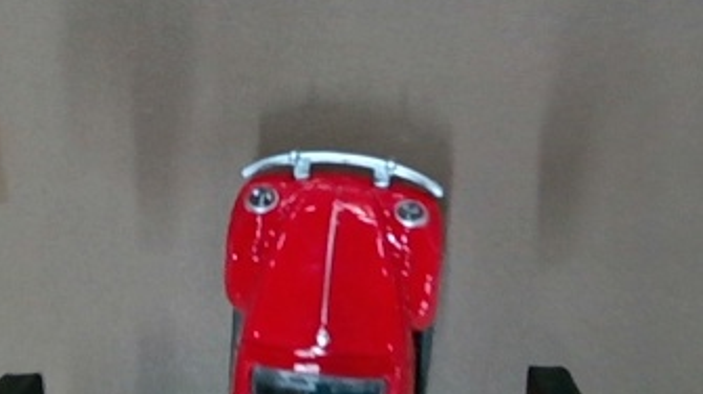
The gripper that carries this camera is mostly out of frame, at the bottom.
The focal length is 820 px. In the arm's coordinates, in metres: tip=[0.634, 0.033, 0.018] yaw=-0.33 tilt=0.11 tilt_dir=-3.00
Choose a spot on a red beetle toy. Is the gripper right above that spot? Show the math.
Red beetle toy: pixel (326, 355)
Where the gripper would land: (291, 387)
Error right in the image ≈ 0.009 m
Error up in the image ≈ 0.011 m
Image right, in the arm's axes = (cos(yaw), sin(yaw)) = (cos(-0.33), sin(-0.33)) = (0.946, -0.324)
Image up, in the arm's axes = (-sin(yaw), cos(yaw)) = (0.324, 0.946)
Move = error right × image right + error up × image up = 0.009 × (0.946, -0.324) + 0.011 × (0.324, 0.946) = (0.012, 0.007) m
Target = tip + move = (0.634, 0.033) + (0.012, 0.007) = (0.646, 0.040) m
Length of the move = √(0.012² + 0.007²) = 0.014 m
Lined up (within 0.02 m)? 0.014 < 0.02, so yes
